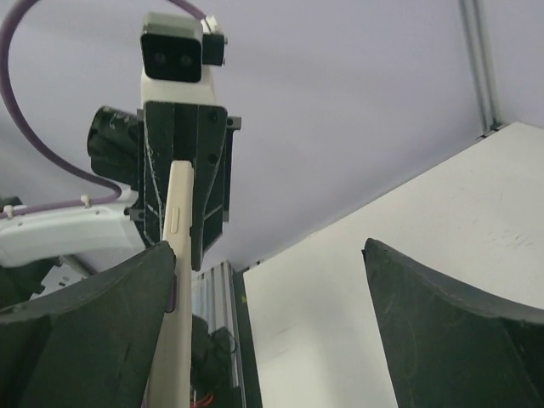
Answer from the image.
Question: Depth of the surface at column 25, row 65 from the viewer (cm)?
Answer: About 57.8 cm

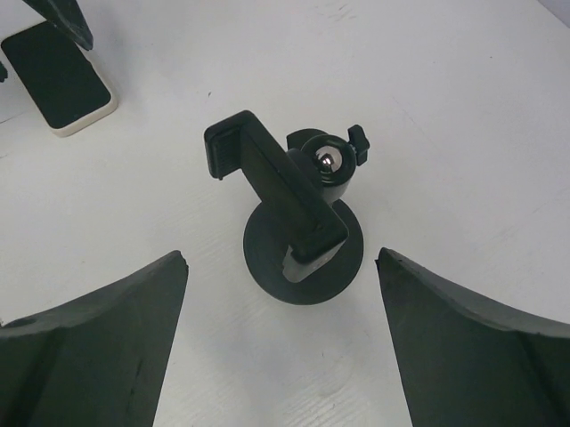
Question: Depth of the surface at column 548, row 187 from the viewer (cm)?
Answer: About 35.8 cm

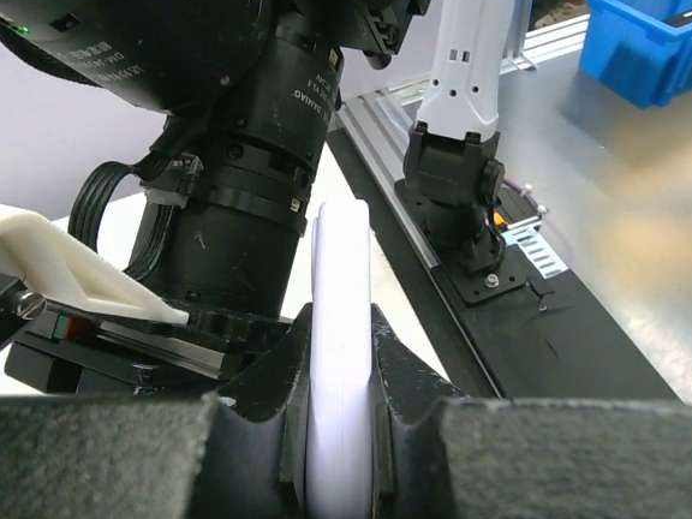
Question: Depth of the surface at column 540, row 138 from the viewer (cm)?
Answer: About 62.4 cm

